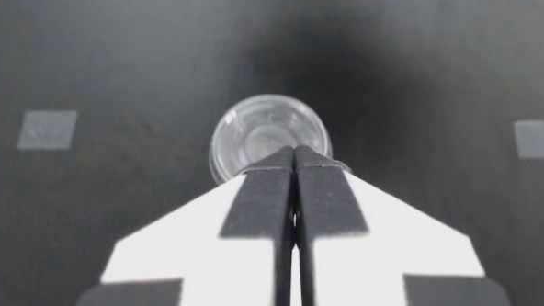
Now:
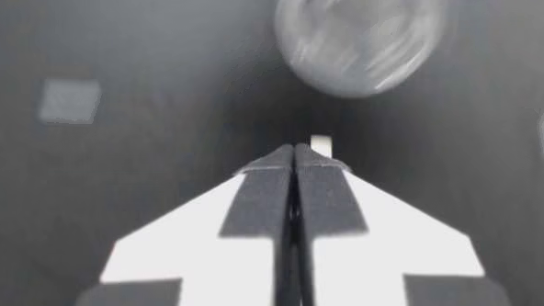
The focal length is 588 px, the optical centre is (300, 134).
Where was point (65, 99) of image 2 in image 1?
[43, 129]
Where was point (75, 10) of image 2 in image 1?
[50, 39]
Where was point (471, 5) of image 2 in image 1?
[442, 11]
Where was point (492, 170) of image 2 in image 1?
[468, 175]
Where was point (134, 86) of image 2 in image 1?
[111, 112]
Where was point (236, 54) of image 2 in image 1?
[210, 74]
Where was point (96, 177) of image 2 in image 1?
[76, 206]
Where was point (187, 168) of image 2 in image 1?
[167, 191]
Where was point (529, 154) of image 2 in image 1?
[505, 157]
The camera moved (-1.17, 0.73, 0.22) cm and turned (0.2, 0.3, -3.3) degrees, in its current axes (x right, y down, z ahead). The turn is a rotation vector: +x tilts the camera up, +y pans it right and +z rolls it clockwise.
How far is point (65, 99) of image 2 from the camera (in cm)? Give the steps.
In image 1: (43, 129)
Lens distortion: small
With the camera's turn undone = (43, 129) rotated by (-0.2, -0.3, 3.3) degrees = (40, 116)
Shift in x = 40 − 65 = -25 px
Pixels from centre = 40 − 300 = -260 px
Depth = (focal length × move right − pixels from centre × move ahead) ÷ shift = (588 × (-1.17) − (-260) × 0.22) ÷ (-25) = (-687.96 − (-57.2)) ÷ (-25) = -630.76 ÷ (-25) = 25.2 cm
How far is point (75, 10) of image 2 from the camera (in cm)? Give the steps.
In image 1: (50, 39)
Lens distortion: small
With the camera's turn undone = (50, 39) rotated by (-0.2, -0.3, 3.3) degrees = (52, 27)
Shift in x = 52 − 75 = -23 px
Pixels from centre = 52 − 300 = -248 px
Depth = (focal length × move right − pixels from centre × move ahead) ÷ shift = (588 × (-1.17) − (-248) × 0.22) ÷ (-23) = (-687.96 − (-54.56)) ÷ (-23) = -633.4 ÷ (-23) = 27.5 cm
